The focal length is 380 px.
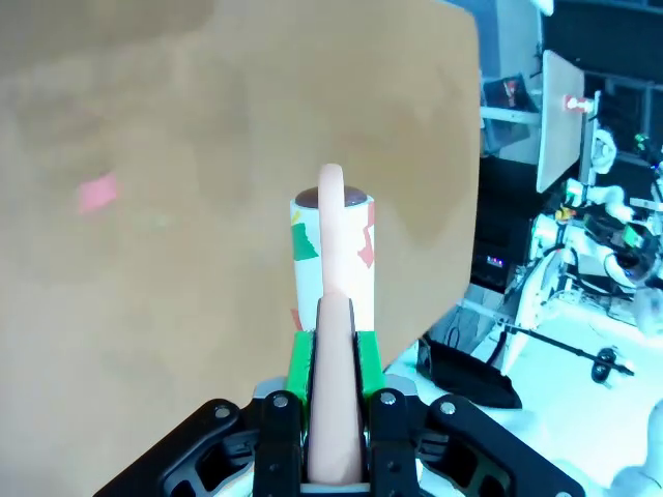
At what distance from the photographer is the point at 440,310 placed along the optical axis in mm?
725

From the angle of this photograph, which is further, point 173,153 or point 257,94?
point 257,94

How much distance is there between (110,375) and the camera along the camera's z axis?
0.891 ft

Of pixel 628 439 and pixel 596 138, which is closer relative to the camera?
pixel 628 439

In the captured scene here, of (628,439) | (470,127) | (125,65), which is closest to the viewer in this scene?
(125,65)

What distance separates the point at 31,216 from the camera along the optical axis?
0.199m

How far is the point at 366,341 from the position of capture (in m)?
0.136

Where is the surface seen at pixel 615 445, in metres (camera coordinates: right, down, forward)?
(2.352, 1.584, 2.153)

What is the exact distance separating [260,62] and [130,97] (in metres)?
0.122

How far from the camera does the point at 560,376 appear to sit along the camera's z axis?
2973 millimetres

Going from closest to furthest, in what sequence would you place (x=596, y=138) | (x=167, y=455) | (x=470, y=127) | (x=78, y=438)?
1. (x=167, y=455)
2. (x=78, y=438)
3. (x=470, y=127)
4. (x=596, y=138)

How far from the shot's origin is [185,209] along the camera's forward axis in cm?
29.2

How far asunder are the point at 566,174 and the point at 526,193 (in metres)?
0.574

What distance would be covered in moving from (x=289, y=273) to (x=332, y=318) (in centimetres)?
25.6

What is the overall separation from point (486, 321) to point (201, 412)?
391.7cm

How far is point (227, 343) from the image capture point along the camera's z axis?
36.1cm

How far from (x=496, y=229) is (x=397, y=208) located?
1.338m

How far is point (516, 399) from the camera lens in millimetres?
1839

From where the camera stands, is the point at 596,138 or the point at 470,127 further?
the point at 596,138

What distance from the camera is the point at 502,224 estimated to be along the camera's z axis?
161.5 cm

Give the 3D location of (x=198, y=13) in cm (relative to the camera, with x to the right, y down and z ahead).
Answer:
(-10.5, -19.1, 24.3)

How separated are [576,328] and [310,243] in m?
4.518

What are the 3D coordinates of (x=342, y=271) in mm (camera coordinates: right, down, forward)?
(5, 7, 153)
